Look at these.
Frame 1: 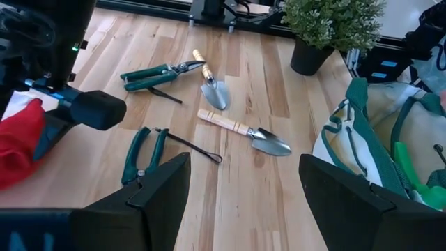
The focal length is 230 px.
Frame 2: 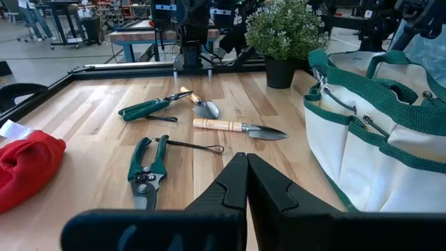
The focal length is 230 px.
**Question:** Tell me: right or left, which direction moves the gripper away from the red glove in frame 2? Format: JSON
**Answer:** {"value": "right"}

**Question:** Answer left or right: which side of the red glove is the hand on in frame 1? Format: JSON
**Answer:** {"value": "right"}

